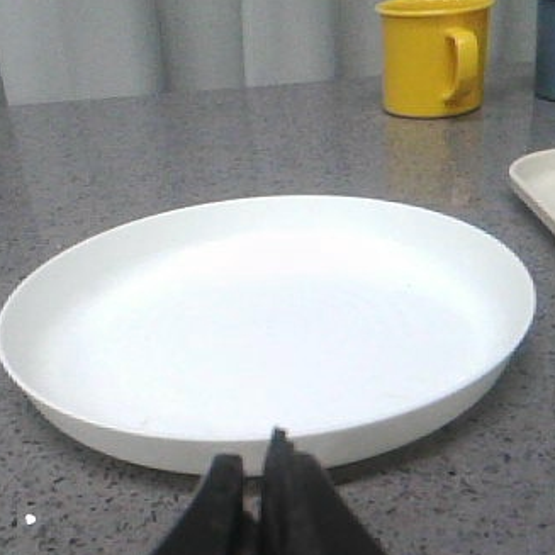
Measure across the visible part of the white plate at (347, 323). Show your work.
Physical span ≈ 16.9 cm
Edges: (4, 364), (534, 305)
Apparent span = √((534 - 4)² + (364 - 305)²) = 533 px
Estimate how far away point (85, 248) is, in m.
0.351
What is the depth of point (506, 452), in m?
0.233
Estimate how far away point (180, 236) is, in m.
0.375
